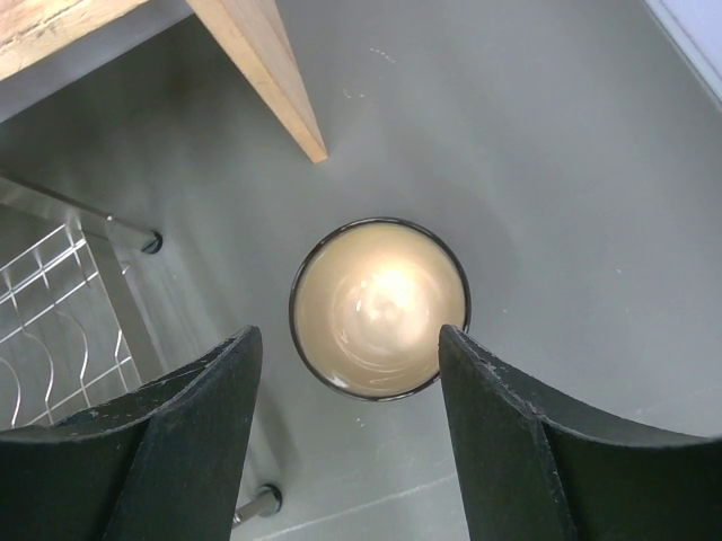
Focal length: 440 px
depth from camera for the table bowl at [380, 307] Close to 31.4 cm.
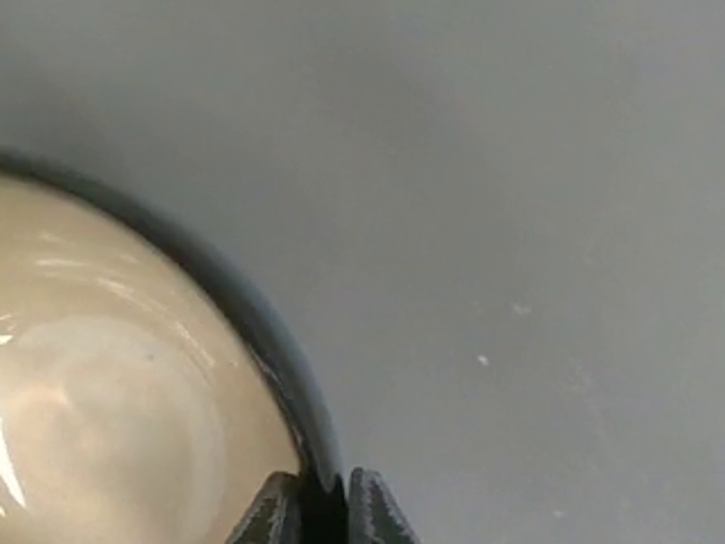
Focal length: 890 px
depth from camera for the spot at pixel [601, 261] Close to 21.1 cm.
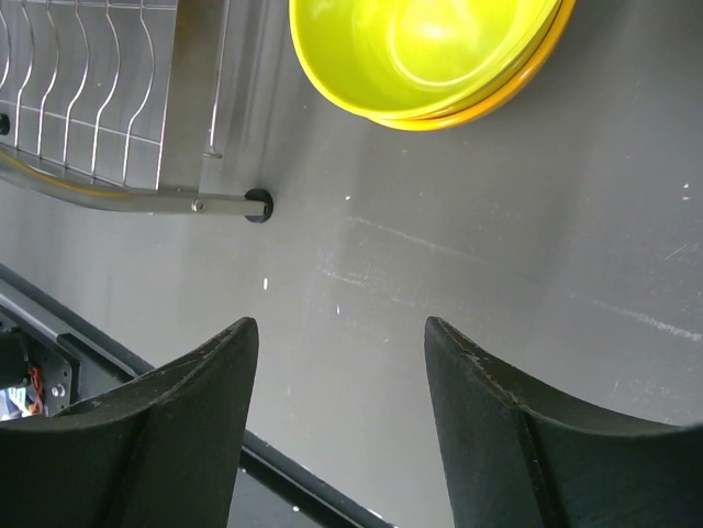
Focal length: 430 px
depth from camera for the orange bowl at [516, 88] Close to 16.4 cm.
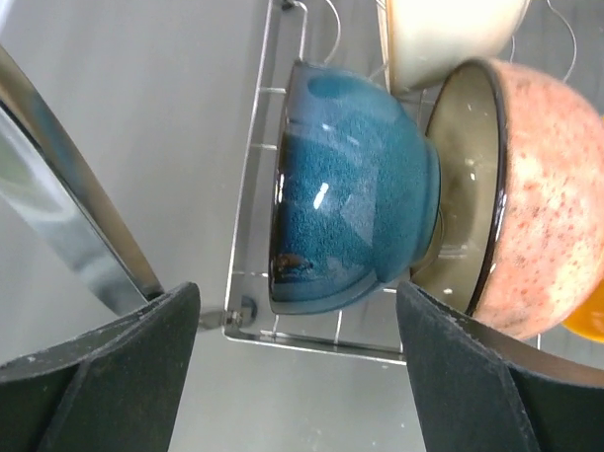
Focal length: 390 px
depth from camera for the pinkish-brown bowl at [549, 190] Close to 12.1 cm.
